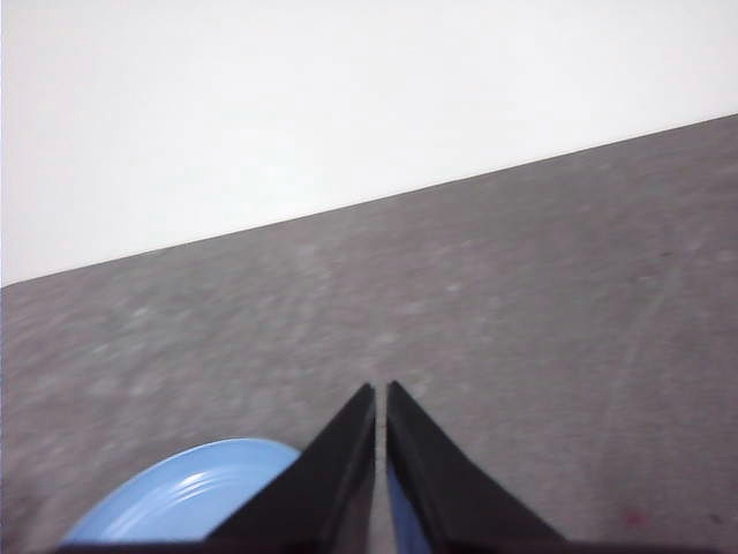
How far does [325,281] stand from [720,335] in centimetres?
38.0

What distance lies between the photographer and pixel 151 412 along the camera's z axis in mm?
478

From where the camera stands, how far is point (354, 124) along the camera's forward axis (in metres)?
0.707

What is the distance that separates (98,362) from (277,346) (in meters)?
0.229

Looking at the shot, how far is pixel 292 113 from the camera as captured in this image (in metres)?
0.708

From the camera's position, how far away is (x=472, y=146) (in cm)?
70.6

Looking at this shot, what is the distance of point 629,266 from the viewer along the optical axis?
458 mm

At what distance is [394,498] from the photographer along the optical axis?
0.108 m

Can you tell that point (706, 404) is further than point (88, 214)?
No

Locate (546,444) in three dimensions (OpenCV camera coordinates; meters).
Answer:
(0.106, 0.107, 0.329)

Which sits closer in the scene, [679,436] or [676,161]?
[679,436]

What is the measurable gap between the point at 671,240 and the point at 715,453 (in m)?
0.236

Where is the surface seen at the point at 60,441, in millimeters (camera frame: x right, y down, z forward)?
(-292, 152, 479)

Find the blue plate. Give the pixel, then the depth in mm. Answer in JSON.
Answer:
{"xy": [185, 496], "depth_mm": 371}

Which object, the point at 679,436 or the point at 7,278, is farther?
the point at 7,278

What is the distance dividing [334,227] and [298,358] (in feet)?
0.919

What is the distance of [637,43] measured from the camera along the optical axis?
61.8 centimetres

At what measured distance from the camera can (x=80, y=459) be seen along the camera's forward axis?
0.449 metres
